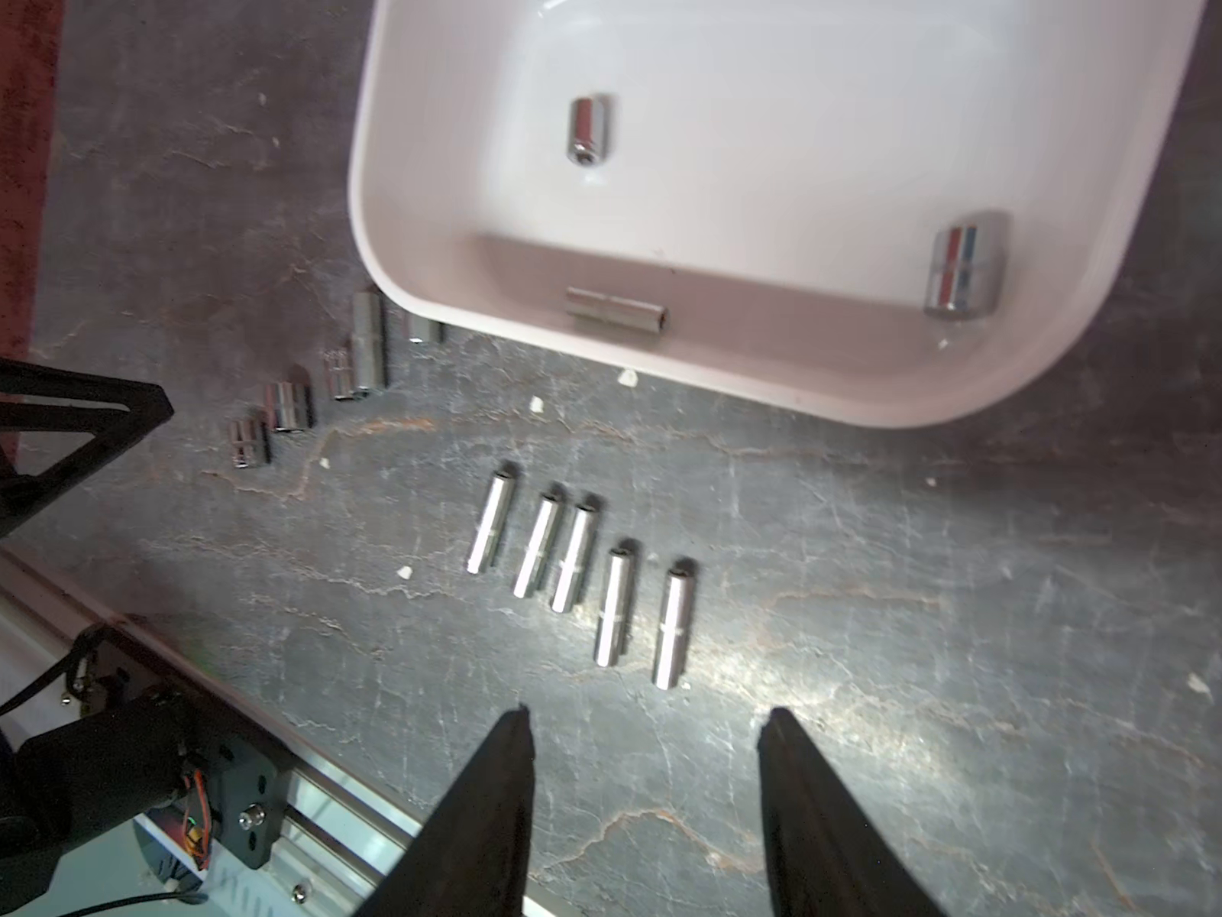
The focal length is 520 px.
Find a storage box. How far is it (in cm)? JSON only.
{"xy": [370, 191], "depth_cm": 19.8}
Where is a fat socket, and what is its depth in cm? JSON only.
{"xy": [968, 267], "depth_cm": 17.1}
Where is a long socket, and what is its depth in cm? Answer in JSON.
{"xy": [615, 310], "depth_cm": 22.7}
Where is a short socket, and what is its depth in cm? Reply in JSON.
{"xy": [588, 128], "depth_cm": 22.7}
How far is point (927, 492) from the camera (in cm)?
19.1
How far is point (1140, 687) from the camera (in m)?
0.17
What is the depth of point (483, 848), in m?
0.07
